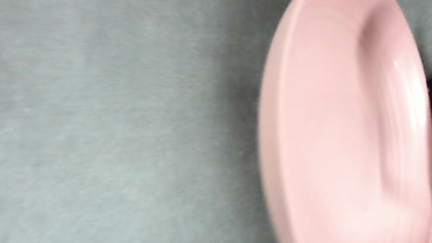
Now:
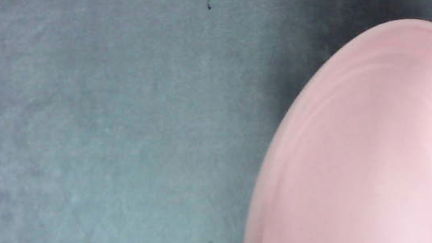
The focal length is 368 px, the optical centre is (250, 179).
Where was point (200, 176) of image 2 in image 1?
[143, 168]
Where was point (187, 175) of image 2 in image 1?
[128, 167]
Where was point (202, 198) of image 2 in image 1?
[146, 194]
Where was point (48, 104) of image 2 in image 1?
out of view
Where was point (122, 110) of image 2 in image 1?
[46, 86]
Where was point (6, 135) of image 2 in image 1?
out of view
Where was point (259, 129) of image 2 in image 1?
[216, 111]
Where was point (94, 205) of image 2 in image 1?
[11, 203]
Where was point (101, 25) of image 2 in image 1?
out of view
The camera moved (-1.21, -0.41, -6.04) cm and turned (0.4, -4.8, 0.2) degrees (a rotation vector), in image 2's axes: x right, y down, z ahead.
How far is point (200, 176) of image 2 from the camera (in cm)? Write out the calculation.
Same point in image 1: (143, 168)
Lens distortion: small
With the camera's turn undone = (143, 168) rotated by (-0.4, 4.8, -0.2) degrees = (176, 171)
Disparity in x = 176 - 200 = -24 px
Pixels from centre = 176 - 250 = -74 px
Depth = (focal length × move right - pixels from centre × move ahead) / disparity = (368 × (-1.21) - (-74) × (-6.04)) / (-24) = (-445.28 - 446.96) / (-24) = -892.24 / (-24) = 37.2 cm
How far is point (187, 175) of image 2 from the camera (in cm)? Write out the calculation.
Same point in image 1: (128, 167)
Lens distortion: small
With the camera's turn undone = (128, 167) rotated by (-0.4, 4.8, -0.2) degrees = (161, 170)
Disparity in x = 161 - 187 = -26 px
Pixels from centre = 161 - 250 = -89 px
Depth = (focal length × move right - pixels from centre × move ahead) / disparity = (368 × (-1.21) - (-89) × (-6.04)) / (-26) = (-445.28 - 537.56) / (-26) = -982.84 / (-26) = 37.8 cm
